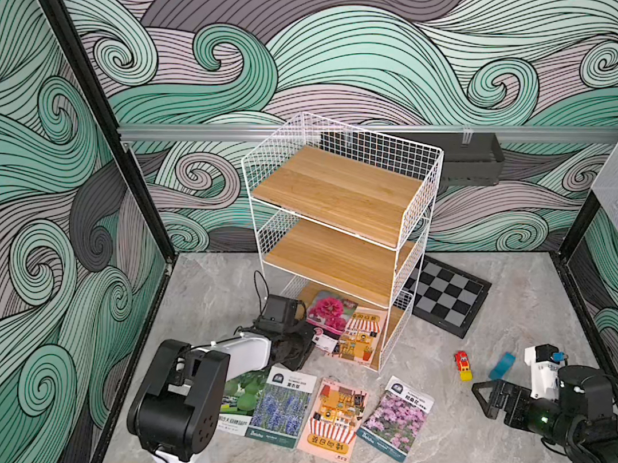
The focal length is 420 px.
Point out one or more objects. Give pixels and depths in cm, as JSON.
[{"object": "lavender flower seed bag", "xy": [280, 410], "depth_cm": 92.5}, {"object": "pink cosmos flower seed bag", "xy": [396, 422], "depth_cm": 90.1}, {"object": "red yellow toy truck", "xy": [461, 359], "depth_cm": 98.0}]
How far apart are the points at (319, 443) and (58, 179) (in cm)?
73.7
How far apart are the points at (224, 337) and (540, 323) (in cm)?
81.3
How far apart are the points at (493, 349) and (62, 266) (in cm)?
96.6
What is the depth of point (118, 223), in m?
1.03
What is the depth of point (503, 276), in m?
1.19
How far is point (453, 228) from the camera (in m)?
1.22
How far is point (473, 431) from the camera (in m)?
0.90
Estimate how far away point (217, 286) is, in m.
1.17
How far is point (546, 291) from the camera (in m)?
1.16
